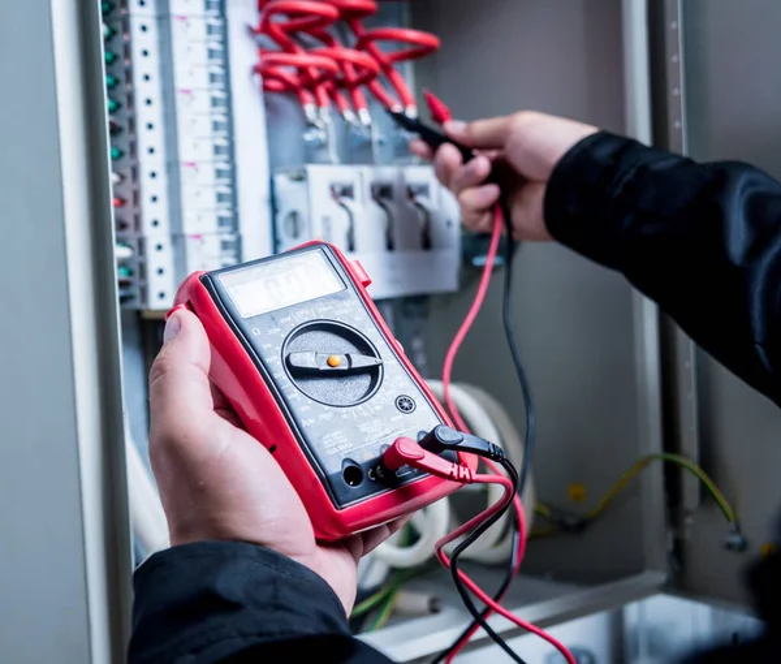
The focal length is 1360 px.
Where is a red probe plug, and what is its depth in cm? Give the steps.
Pixel: (424, 461)
Edges: (387, 449), (473, 478)
Size in pixels = sqrt((473 - 387)^2 + (478 - 449)^2) = 91 px
Physical size: about 5.0 cm
Depth = focal length * physical size / size in pixels = 1360 * 5.0 / 91 = 74.7 cm
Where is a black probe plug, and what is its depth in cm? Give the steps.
Pixel: (458, 443)
Edges: (418, 435), (504, 453)
Size in pixels = sqrt((504 - 418)^2 + (453 - 435)^2) = 88 px
Physical size: about 4.8 cm
Depth = focal length * physical size / size in pixels = 1360 * 4.8 / 88 = 74.2 cm
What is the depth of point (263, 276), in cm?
82.3
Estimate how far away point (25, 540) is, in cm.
79.9
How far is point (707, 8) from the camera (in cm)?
108.6
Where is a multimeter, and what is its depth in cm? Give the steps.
Pixel: (320, 384)
Edges: (242, 264), (404, 512)
Size in pixels = sqrt((404 - 242)^2 + (512 - 264)^2) = 296 px
Physical size: about 17.3 cm
Depth = focal length * physical size / size in pixels = 1360 * 17.3 / 296 = 79.5 cm
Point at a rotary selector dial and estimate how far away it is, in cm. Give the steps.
Pixel: (332, 363)
Edges: (285, 340), (379, 386)
Size in pixels = sqrt((379 - 285)^2 + (386 - 340)^2) = 105 px
Physical size: about 6.2 cm
Depth = focal length * physical size / size in pixels = 1360 * 6.2 / 105 = 80.3 cm
